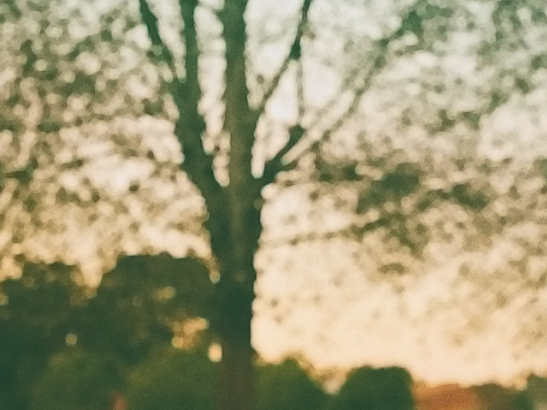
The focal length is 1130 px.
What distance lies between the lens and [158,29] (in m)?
15.4

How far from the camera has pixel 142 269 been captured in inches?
633

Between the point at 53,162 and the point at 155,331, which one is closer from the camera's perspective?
the point at 53,162

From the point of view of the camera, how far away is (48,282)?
16.5 m

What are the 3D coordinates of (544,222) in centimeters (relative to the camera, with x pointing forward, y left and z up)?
(1670, -399, -25)

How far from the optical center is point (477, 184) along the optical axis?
15.6 meters

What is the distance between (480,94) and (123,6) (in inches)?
199

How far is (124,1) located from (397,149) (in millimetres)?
4200

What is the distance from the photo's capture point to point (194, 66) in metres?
15.5

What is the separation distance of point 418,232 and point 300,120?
7.31ft

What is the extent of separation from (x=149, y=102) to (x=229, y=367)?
368 cm

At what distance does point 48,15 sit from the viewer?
584 inches

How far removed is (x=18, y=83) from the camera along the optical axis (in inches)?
573

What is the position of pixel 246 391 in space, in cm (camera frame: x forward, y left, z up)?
(1510, 36, -249)

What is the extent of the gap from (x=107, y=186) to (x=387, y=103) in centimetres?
393

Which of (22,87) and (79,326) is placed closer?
(22,87)

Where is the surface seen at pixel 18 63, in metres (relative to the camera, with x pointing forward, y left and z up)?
(14.83, 3.34, 1.86)

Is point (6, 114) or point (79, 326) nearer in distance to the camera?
point (6, 114)

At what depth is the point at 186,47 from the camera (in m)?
15.5

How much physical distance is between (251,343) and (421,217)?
114 inches

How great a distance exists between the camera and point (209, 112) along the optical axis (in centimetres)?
1535
